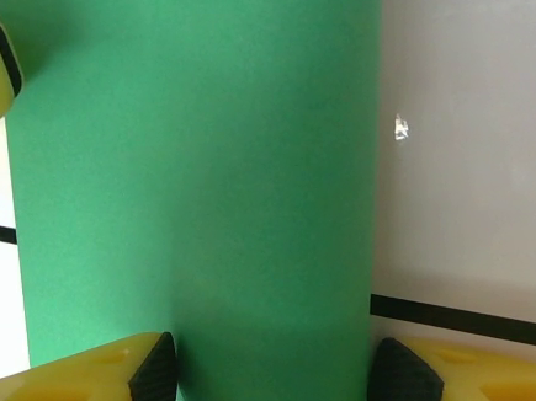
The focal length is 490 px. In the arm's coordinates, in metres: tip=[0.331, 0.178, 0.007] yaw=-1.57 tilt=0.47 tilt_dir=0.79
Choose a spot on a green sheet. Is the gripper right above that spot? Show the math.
Green sheet: pixel (190, 16)
Going straight down, the gripper lands at: (283, 355)
Gap right in the picture ≈ -0.010 m
Gap up in the picture ≈ 0.061 m
Picture right, in the arm's axes = (cos(yaw), sin(yaw)) = (cos(-1.57), sin(-1.57)) = (0.001, -1.000)
Picture up, in the arm's axes = (-sin(yaw), cos(yaw)) = (1.000, 0.001)
Move = gap right · picture right + gap up · picture up = -0.010 · (0.001, -1.000) + 0.061 · (1.000, 0.001) = (0.061, 0.010) m
Target = tip + move = (0.331, 0.178) + (0.061, 0.010) = (0.392, 0.188) m
Length of the move = √(0.061² + 0.010²) = 0.062 m
Lined up (within 0.02 m)? 0.062 ≥ 0.02, so no
